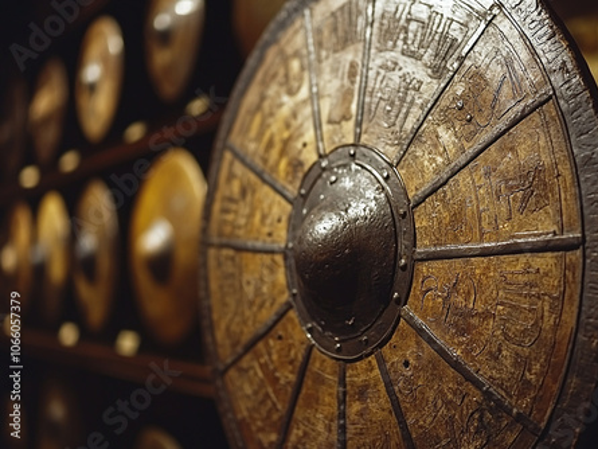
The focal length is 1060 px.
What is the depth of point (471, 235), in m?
0.955
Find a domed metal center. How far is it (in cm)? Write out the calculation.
Pixel: (350, 250)
Endpoints: (344, 358), (355, 145)
Span in pixels = √((355 - 344)² + (358 - 145)²) = 213 px
True span ≈ 20.5 cm
Distance = focal length · true span / span in pixels = 1060 · 20.5 / 213 = 102.0 cm
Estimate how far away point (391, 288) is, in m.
1.002
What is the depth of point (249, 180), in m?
1.145
